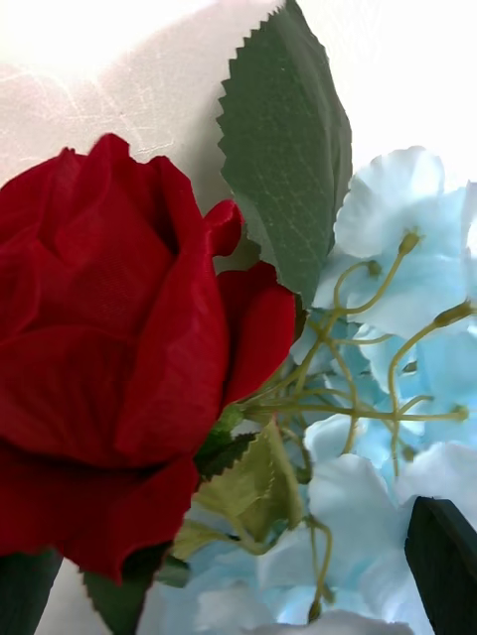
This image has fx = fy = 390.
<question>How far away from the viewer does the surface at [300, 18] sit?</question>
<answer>12.2 centimetres.</answer>
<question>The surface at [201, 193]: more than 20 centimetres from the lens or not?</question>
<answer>No.</answer>
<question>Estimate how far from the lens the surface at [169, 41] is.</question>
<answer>11.1 centimetres.</answer>
